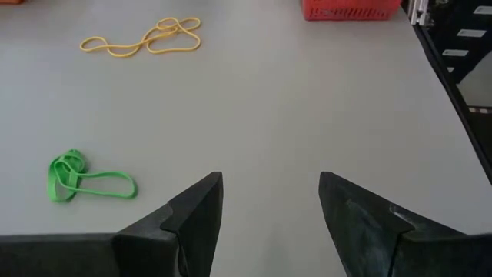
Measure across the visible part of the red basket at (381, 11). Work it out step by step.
Physical size ≈ 13.2 cm
Edges: (303, 10), (397, 10)
Apparent size = 397 - 303 = 94 px
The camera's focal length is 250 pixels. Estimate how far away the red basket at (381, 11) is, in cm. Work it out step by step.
Depth = focal length * physical size / apparent size = 250 * 13.2 / 94 = 35.1 cm
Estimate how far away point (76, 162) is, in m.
0.218
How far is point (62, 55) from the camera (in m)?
0.312
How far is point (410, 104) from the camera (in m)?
0.271
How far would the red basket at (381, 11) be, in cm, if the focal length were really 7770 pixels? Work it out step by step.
Depth = focal length * physical size / apparent size = 7770 * 13.2 / 94 = 1091.1 cm
